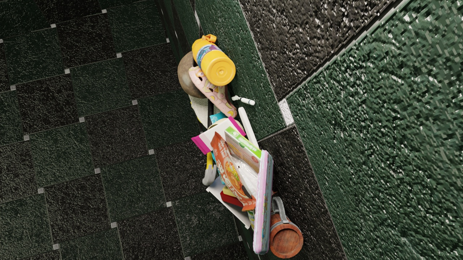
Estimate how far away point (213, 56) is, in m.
0.877
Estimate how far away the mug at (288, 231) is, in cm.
79.4
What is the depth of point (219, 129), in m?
0.971
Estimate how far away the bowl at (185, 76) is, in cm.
110.8
